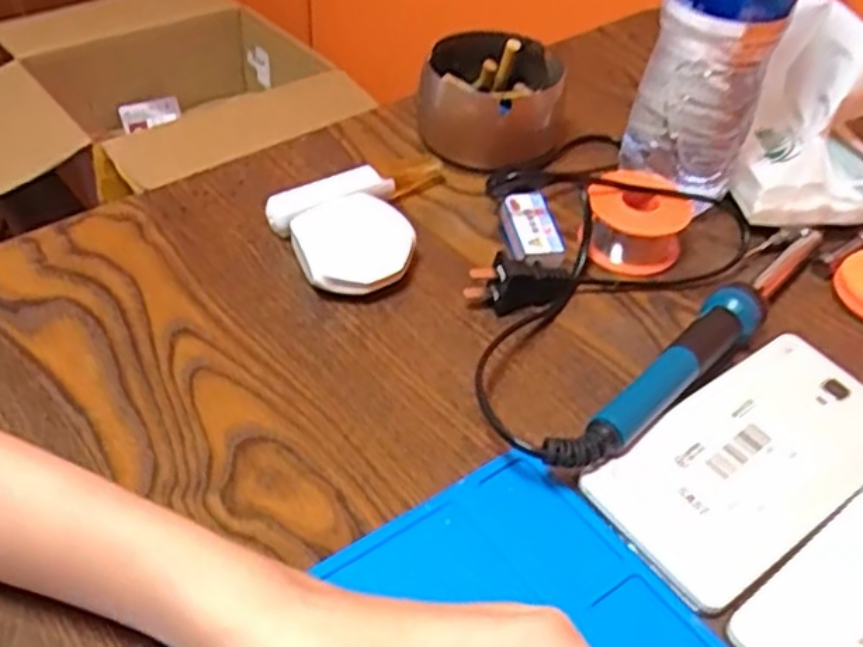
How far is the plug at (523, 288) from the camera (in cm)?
41.1
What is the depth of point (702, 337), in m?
0.380
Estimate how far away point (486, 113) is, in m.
0.482
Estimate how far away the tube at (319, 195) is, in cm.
45.2
